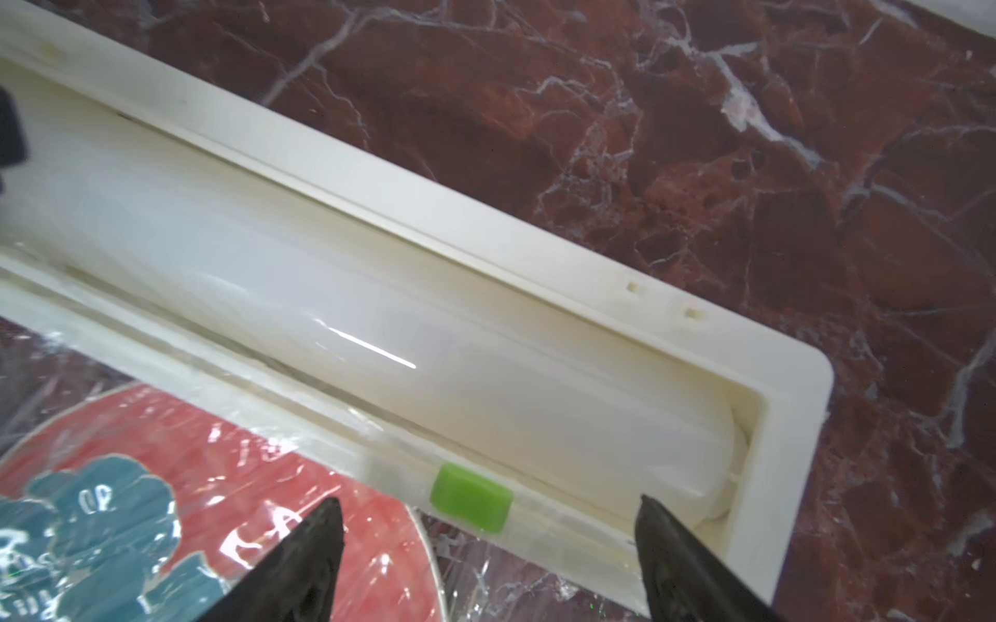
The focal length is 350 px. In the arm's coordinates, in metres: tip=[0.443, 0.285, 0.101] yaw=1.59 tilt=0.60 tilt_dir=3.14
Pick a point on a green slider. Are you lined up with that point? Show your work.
Green slider: at (472, 503)
Spot straight below the gripper: (488, 503)
Error right in the image ≈ -0.005 m
Error up in the image ≈ 0.000 m
Image right, in the arm's axes = (cos(yaw), sin(yaw)) = (cos(1.59), sin(1.59)) = (-0.019, 1.000)
Image up, in the arm's axes = (-sin(yaw), cos(yaw)) = (-1.000, -0.019)
Move = error right × image right + error up × image up = -0.005 × (-0.019, 1.000) + 0.000 × (-1.000, -0.019) = (0.000, -0.005) m
New position = tip + move = (0.443, 0.285) + (0.000, -0.005) = (0.443, 0.280) m
Distance to move = √(0.000² + (-0.005)²) = 0.005 m
Lined up (within 0.02 m)? 0.005 < 0.02, so yes
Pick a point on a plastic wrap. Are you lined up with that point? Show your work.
Plastic wrap: at (259, 464)
Spot straight below the gripper: (488, 503)
Error right in the image ≈ -0.106 m
Error up in the image ≈ -0.007 m (as if seen from straight overhead; perspective puts the point's pixel above the landing spot)
Image right, in the arm's axes = (cos(yaw), sin(yaw)) = (cos(1.59), sin(1.59)) = (-0.019, 1.000)
Image up, in the arm's axes = (-sin(yaw), cos(yaw)) = (-1.000, -0.019)
Move = error right × image right + error up × image up = -0.106 × (-0.019, 1.000) + (-0.007) × (-1.000, -0.019) = (0.009, -0.106) m
New position = tip + move = (0.443, 0.285) + (0.009, -0.106) = (0.452, 0.179) m
Distance to move = √(0.009² + (-0.106)²) = 0.106 m
Lined up (within 0.02 m)? 0.106 ≥ 0.02, so no
